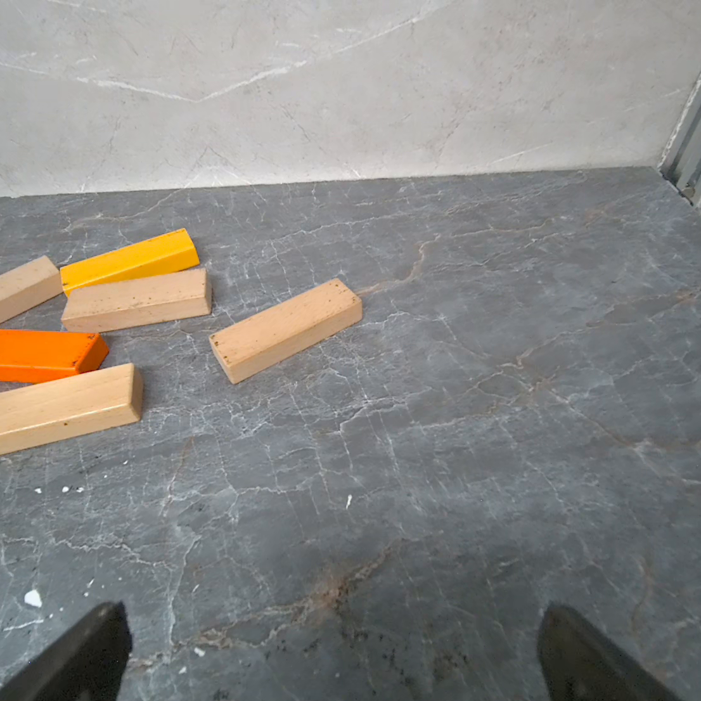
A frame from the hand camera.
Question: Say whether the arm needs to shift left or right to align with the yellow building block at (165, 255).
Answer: left

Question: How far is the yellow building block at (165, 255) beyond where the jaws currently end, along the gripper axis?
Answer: roughly 24.3 centimetres

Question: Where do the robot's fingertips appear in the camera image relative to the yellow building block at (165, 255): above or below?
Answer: below

